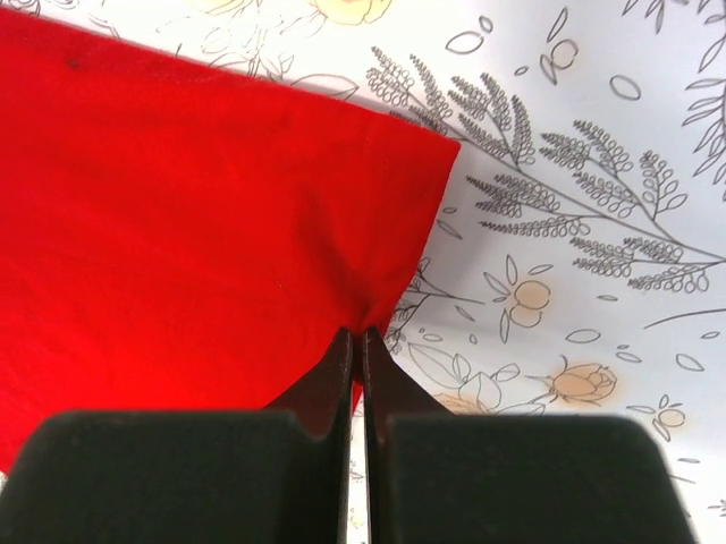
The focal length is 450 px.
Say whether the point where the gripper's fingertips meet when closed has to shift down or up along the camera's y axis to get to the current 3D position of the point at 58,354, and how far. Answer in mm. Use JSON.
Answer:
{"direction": "down", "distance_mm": 22}

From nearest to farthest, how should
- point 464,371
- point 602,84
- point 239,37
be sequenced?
1. point 602,84
2. point 239,37
3. point 464,371

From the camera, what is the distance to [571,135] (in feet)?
0.37

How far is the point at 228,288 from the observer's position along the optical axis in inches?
6.82

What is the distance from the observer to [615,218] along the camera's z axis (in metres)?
0.12

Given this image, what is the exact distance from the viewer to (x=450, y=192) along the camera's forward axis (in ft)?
0.43

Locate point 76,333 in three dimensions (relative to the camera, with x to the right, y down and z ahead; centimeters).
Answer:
(-14.5, 2.9, 22.2)

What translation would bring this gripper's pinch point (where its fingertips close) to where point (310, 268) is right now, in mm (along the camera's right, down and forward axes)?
(-17, -22, 5)

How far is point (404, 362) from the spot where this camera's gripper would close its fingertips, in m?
0.03

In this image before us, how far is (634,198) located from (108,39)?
0.526 feet

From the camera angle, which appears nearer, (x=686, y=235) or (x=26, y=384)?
(x=686, y=235)

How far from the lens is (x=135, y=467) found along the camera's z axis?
31 mm

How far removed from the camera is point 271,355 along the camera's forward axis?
18.6 centimetres

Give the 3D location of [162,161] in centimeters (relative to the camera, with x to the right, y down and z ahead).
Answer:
(-6.9, -4.0, 15.2)

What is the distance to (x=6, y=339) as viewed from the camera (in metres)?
0.24

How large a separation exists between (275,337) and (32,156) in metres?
0.12

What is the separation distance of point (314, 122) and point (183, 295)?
0.315 ft

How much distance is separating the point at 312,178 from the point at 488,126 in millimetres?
54

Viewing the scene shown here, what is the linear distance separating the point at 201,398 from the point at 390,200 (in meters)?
0.14

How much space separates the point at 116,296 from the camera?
7.79 inches

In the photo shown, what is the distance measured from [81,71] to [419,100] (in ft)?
0.36

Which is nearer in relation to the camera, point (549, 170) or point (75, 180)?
point (549, 170)

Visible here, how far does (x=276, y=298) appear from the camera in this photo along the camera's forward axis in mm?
169

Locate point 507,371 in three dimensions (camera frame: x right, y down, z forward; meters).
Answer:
(0.050, 0.033, 0.156)

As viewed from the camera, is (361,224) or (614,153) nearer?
(614,153)

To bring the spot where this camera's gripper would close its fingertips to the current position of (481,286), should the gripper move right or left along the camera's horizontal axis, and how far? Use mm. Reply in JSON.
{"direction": "right", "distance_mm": 39}

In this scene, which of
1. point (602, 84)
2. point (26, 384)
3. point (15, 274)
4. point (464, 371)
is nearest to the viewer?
point (602, 84)
